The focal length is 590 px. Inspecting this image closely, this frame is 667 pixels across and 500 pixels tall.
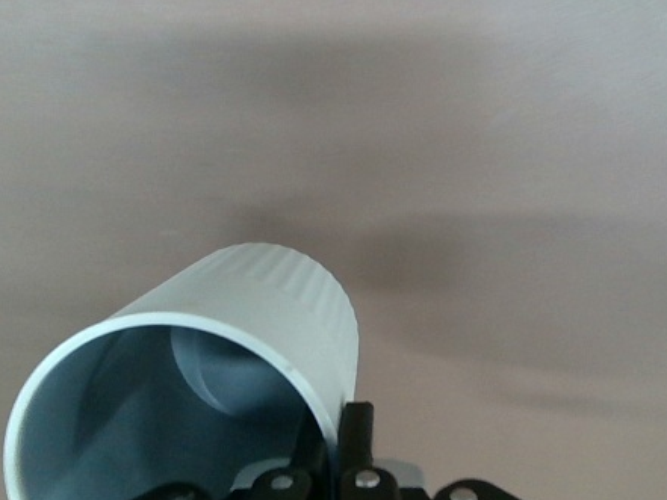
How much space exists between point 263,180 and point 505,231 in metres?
0.127

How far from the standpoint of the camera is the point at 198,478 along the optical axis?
0.197 metres

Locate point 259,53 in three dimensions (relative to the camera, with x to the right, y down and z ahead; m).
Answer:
(-0.036, -0.097, 0.286)

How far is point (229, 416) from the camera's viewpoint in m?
0.225

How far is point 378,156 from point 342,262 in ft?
0.199

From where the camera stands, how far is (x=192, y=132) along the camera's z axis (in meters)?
0.309

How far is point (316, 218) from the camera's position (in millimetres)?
308

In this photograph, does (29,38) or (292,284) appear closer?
(292,284)

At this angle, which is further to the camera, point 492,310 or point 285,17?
point 492,310

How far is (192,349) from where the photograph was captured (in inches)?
8.84

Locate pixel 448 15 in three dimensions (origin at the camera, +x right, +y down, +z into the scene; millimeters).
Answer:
(52, -107, 258)

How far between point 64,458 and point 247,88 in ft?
0.624

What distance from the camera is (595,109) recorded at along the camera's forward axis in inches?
10.05

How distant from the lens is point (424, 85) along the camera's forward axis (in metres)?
0.271

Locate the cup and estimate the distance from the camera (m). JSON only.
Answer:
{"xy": [217, 384], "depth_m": 0.225}

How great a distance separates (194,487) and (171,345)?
109 millimetres

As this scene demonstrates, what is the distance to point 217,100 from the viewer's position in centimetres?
30.0
